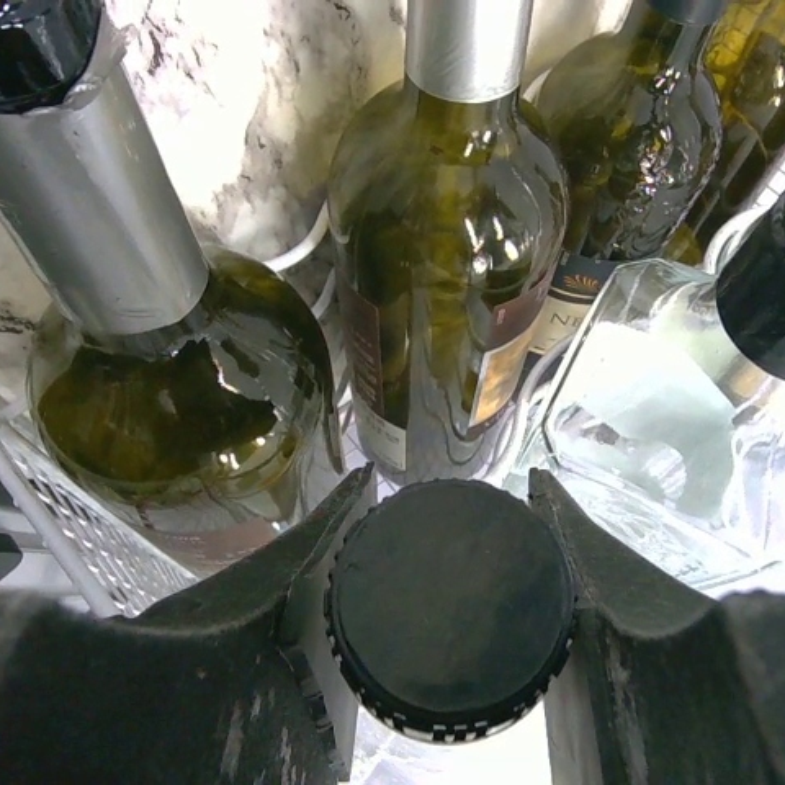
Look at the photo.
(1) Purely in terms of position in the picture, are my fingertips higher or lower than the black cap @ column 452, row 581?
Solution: higher
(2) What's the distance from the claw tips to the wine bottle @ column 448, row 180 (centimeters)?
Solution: 7.8
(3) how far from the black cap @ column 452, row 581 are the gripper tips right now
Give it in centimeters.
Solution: 5.8
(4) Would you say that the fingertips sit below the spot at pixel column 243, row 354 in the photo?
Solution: yes
